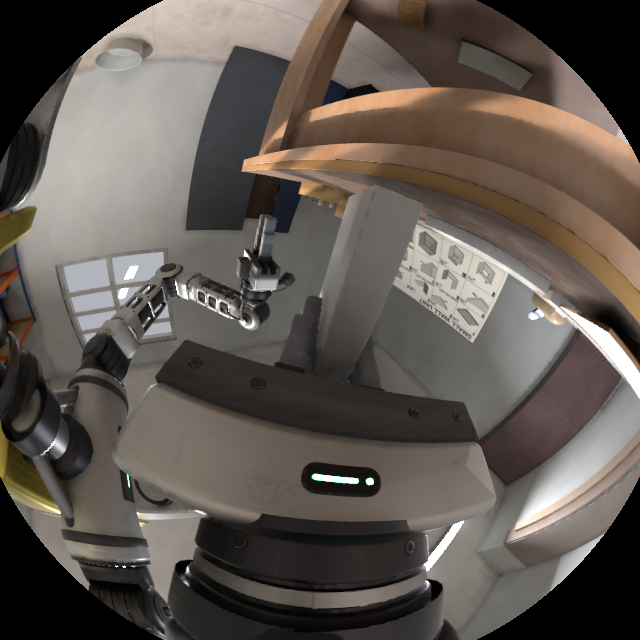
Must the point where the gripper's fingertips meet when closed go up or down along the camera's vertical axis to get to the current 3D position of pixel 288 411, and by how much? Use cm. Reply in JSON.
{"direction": "down", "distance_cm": 2.9}

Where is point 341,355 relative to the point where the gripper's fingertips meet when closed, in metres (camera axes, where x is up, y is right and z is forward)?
(-0.019, 0.001, -0.070)

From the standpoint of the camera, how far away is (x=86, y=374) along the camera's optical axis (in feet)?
0.61

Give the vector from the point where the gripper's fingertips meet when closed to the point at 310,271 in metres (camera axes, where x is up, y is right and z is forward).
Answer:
(0.475, -0.101, 1.934)

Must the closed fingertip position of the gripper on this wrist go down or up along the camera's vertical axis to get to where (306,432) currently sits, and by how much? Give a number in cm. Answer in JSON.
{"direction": "down", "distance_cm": 3.3}

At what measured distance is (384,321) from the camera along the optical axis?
2.73 m

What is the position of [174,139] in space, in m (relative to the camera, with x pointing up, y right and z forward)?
(1.131, -0.912, 0.778)

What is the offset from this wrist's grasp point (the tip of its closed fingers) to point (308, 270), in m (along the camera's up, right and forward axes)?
(0.480, -0.120, 1.913)

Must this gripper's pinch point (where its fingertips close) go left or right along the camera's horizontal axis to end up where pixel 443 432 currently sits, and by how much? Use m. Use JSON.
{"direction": "right", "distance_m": 0.034}

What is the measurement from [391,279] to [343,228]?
7.8 cm

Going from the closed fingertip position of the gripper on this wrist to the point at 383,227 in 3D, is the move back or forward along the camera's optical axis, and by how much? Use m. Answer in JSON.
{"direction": "back", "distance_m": 0.096}

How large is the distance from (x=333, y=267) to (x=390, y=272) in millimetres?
65

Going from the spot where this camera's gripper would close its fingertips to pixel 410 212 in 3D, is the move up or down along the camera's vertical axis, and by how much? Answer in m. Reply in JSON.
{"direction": "up", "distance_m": 0.026}

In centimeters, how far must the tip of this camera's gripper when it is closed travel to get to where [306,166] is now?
16.8

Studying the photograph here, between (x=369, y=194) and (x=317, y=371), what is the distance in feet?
0.23

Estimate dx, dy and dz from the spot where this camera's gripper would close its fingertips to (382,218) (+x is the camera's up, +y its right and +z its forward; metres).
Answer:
(0.024, 0.011, -0.097)

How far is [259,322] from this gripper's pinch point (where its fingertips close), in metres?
0.33

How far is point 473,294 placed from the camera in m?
0.51

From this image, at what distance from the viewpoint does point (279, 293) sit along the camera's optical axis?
6.669 feet

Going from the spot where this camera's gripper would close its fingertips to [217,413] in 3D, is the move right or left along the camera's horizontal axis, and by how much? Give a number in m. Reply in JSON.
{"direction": "left", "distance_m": 0.033}
